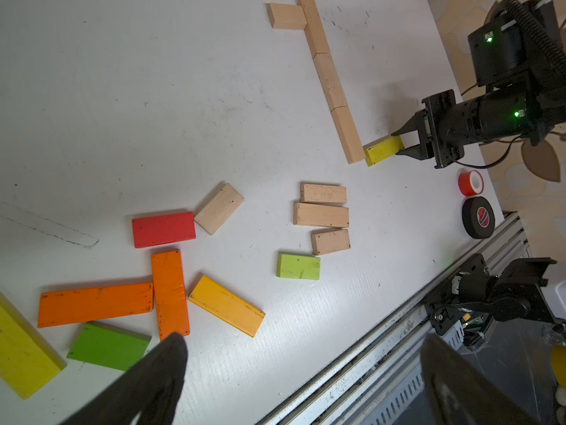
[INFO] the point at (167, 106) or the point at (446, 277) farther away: The point at (446, 277)
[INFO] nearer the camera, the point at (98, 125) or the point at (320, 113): The point at (98, 125)
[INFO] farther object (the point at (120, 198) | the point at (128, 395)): The point at (120, 198)
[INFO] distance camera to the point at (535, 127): 251mm
